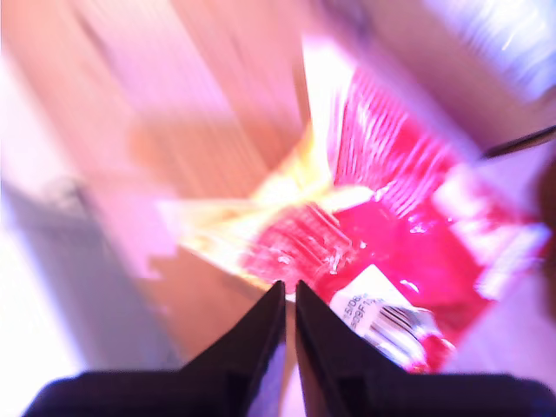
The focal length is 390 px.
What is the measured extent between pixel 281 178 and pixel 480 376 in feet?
0.527

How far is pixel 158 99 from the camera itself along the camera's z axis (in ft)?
0.690

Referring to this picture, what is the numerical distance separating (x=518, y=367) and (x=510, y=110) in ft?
0.434

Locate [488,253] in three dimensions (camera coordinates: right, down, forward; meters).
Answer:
(0.099, 0.021, 0.191)

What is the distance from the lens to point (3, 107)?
0.211 meters

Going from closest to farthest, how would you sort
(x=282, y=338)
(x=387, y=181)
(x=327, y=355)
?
(x=327, y=355)
(x=282, y=338)
(x=387, y=181)

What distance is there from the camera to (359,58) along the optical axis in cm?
20.5

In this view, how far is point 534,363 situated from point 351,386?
0.194m

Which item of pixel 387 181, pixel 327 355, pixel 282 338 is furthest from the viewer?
pixel 387 181

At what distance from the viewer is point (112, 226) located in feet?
0.690

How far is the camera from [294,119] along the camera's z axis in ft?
0.690

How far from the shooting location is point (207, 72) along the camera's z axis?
21.0cm

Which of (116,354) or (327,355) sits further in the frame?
(116,354)

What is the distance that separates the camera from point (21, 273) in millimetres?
210

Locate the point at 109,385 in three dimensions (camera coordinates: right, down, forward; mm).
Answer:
(-24, 24, 55)

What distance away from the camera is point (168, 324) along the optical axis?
208 mm

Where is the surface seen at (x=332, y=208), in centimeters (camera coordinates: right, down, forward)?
(2.5, -0.1, 20.2)

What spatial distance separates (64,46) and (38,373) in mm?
173

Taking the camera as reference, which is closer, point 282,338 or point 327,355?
point 327,355

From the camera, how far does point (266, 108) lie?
0.690 ft

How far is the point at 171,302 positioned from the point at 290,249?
0.227ft

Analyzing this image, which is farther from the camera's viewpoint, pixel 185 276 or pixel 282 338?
pixel 185 276

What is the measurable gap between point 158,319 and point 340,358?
150 mm
